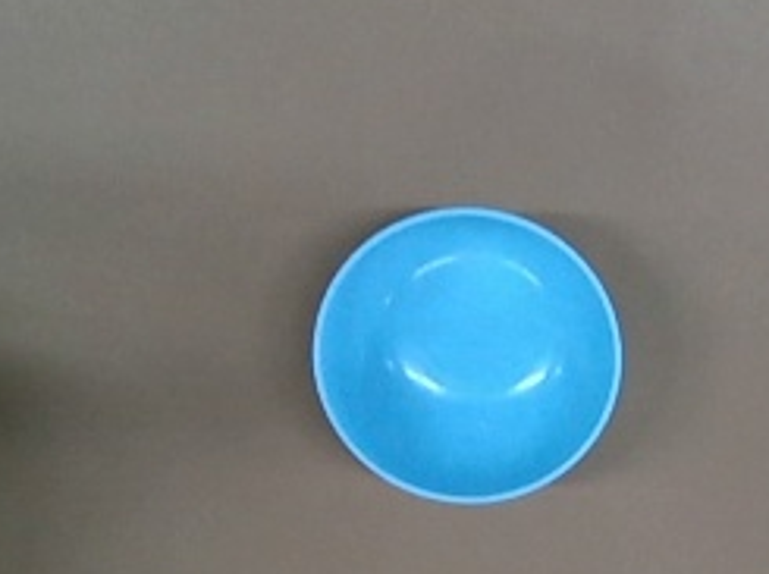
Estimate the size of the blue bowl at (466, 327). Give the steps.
Actual size ≈ 13.5 cm
Opposite edges: (315, 356), (619, 356)
Size in the image = 619 - 315 = 304 px
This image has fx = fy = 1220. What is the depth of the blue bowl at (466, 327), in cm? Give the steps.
Depth = focal length * actual size / size in the image = 1220 * 13.5 / 304 = 54.2 cm
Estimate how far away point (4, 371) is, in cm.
58.8
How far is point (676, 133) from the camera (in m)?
0.563
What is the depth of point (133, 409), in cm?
59.4
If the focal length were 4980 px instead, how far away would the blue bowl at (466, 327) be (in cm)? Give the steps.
Depth = focal length * actual size / size in the image = 4980 * 13.5 / 304 = 221.2 cm
